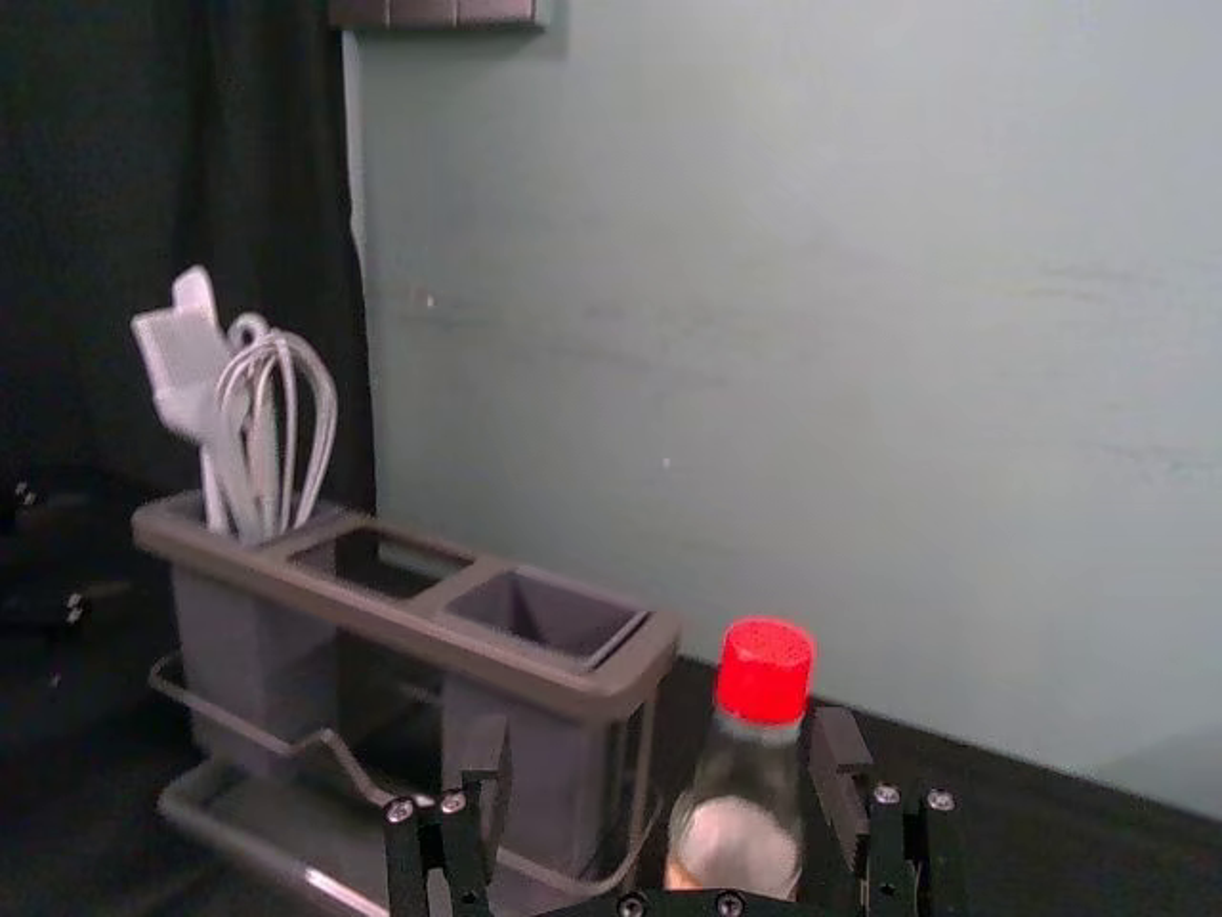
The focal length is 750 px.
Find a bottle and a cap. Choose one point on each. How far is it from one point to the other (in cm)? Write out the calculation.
Bottle: at (736, 822), depth ~ 25.0 cm
Cap: at (770, 650), depth ~ 23.9 cm
Difference in the image plane ~ 6.1 cm
Depth difference = 25.0 - 23.9 = 1.1 cm
Distance = sqrt(difference in the image plane**2 + depth difference**2) = sqrt(6.1**2 + 1.1**2) = 6.2 cm
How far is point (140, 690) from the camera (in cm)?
45.6
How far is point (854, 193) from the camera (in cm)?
69.4
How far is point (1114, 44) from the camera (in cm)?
58.6
